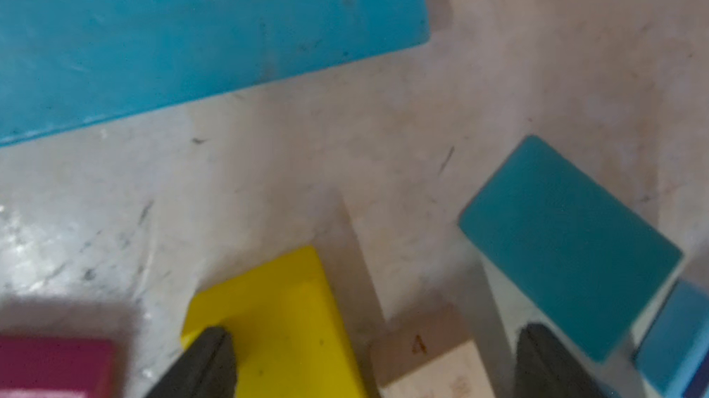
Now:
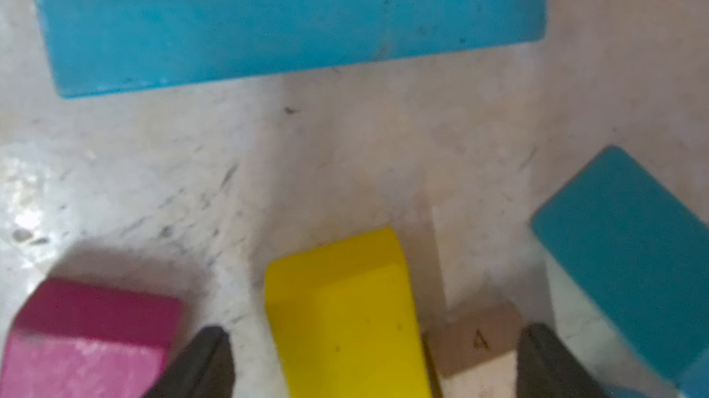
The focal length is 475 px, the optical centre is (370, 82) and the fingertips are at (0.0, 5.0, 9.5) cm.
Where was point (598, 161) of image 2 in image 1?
[518, 153]
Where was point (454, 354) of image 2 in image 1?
[393, 362]
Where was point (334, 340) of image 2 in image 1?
[257, 363]
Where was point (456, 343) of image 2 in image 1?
[395, 351]
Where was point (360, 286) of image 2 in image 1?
[281, 306]
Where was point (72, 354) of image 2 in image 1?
out of view
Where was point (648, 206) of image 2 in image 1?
[567, 191]
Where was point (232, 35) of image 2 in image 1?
[114, 76]
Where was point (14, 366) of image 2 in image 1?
out of view
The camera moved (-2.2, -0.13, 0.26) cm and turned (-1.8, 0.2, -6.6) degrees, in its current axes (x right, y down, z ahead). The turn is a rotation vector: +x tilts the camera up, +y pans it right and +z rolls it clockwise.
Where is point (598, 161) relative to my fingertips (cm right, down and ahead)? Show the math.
Match in image 1: (518, 153)
Lens distortion: small
Corrected for the turn = (518, 153) rotated by (1.8, -0.2, 6.6) degrees = (507, 154)
Disparity in x = 507 - 598 = -91 px
Pixels from centre = 507 - 370 = 137 px
Depth = (focal length × move right - pixels from centre × move ahead) / disparity = (475 × (-2.2) - 137 × 0.26) / (-91) = (-1045 - 35.62) / (-91) = -1080.62 / (-91) = 11.9 cm
Right of the camera = (x - centre x) × depth / focal length = (598 - 370) × 11.9 / 475 = 5.7 cm
Down from the camera = (y - centre y) × depth / focal length = (161 - 82) × 11.9 / 475 = 2.0 cm
From the fingertips = (right, down, depth) - fingertips = (5.7, 2.0, 11.9) - (0.0, 5.0, 9.5) = (5.7, -3.0, 2.4) cm
If I closed now, would that point be between the fingertips? no
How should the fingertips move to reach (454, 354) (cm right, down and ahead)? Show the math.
Match in image 1: (393, 362)
Lens distortion: small
Corrected for the turn = (393, 362) rotated by (1.8, -0.2, 6.6) degrees = (360, 343)
Disparity in x = 360 - 454 = -94 px
Pixels from centre = 360 - 370 = -10 px
Depth = (focal length × move right - pixels from centre × move ahead) / disparity = (475 × (-2.2) - (-10) × 0.26) / (-94) = (-1045 - (-2.6)) / (-94) = -1042.4 / (-94) = 11.1 cm
Right of the camera ≈ 1.9 cm
Down from the camera ≈ 6.0 cm
From the fingertips = (right, down, depth) - fingertips = (1.9, 6.0, 11.1) - (0.0, 5.0, 9.5) = (1.9, 1.0, 1.6) cm
If I closed now, would that point be between the fingertips? maybe
